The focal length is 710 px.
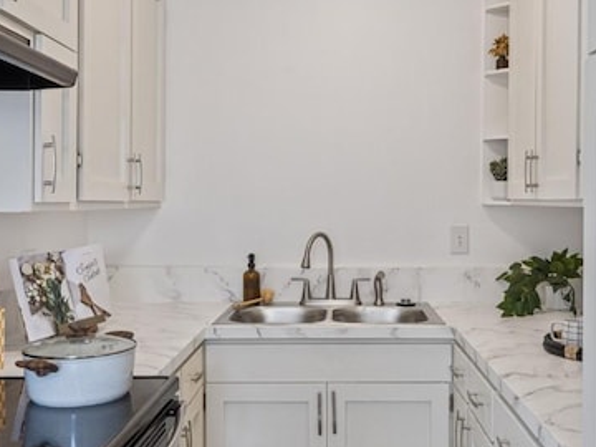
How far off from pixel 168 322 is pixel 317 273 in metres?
0.71

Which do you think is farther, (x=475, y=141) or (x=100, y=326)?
(x=475, y=141)

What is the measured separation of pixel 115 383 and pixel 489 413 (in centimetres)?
98

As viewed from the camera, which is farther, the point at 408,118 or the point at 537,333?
the point at 408,118

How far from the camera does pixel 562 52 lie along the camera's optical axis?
6.84ft

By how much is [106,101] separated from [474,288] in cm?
167

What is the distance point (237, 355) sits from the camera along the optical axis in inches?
99.4

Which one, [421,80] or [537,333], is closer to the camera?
[537,333]

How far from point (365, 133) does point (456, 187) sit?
45 cm

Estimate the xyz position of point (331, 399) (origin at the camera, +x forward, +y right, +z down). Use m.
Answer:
(2.52, 0.12, 0.62)

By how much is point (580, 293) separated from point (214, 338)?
55.2 inches

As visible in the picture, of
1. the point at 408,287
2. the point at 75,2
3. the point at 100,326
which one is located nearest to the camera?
the point at 75,2

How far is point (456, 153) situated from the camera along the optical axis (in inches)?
119

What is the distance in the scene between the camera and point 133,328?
2.48 meters

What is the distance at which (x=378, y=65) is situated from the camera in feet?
9.94

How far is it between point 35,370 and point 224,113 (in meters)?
1.78

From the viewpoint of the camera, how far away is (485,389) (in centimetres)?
193

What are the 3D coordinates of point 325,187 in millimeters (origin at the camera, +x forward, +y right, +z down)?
(3059, 119, -154)

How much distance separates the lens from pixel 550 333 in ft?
6.77

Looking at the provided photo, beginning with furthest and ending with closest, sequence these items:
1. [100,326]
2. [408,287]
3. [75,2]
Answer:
[408,287]
[100,326]
[75,2]

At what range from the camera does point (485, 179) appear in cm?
298

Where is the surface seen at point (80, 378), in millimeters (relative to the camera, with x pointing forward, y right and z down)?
(1498, -449, 320)

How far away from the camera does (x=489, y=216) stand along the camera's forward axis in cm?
301
